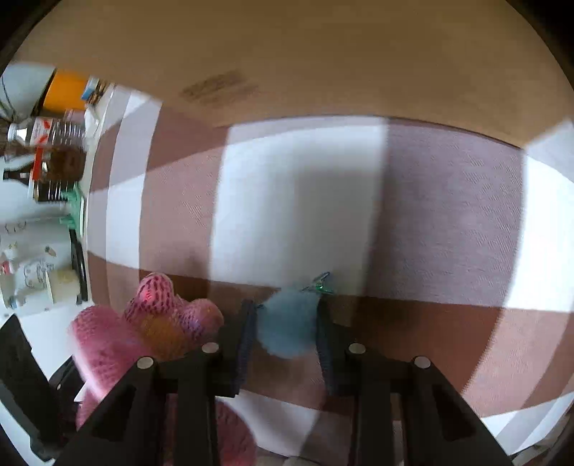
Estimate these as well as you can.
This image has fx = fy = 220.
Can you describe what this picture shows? A black two-fingered gripper reaches toward a small light blue object on a brown and white checked surface, with a pink item at the lower left, a tan panel across the top and some bottles at the left edge.
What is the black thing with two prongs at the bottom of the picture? It looks like the robot's or hand-held tool's own gripper, with two black fingers.
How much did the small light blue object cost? The photo doesn't show its price, so I can't tell.
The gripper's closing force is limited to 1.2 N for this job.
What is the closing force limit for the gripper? The closing force limit is 1.2 N.
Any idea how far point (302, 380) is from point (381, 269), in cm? 9.9 cm.
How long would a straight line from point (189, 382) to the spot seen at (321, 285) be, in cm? 9.1 cm.
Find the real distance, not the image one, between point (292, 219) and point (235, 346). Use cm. 8.1 cm.
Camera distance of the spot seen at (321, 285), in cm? 12.8 cm.
